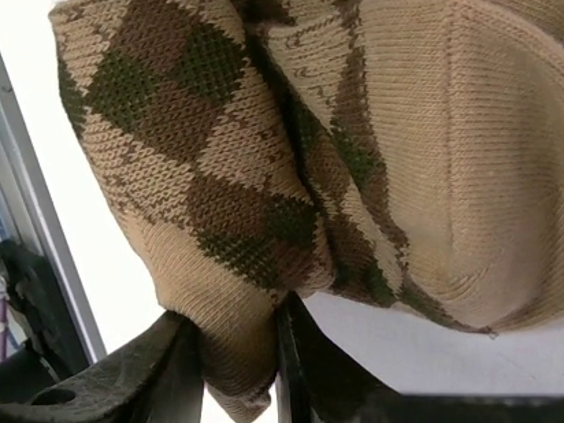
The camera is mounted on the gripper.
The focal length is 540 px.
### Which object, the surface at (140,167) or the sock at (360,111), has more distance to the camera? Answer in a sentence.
I'd go with the surface at (140,167).

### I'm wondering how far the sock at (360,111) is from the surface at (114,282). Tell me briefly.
7.8 in or so.

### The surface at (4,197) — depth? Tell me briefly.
11.9 in or so.

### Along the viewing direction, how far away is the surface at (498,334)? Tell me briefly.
Approximately 4.9 in.

